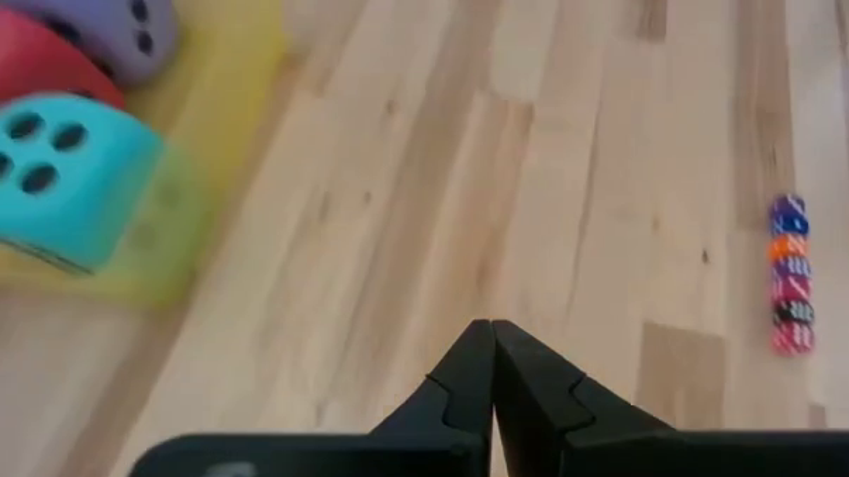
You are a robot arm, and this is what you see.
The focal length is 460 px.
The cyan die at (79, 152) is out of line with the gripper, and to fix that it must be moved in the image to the right.
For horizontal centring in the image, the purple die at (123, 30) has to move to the right.
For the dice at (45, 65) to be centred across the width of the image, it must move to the right.
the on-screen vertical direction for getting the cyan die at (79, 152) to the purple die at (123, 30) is up
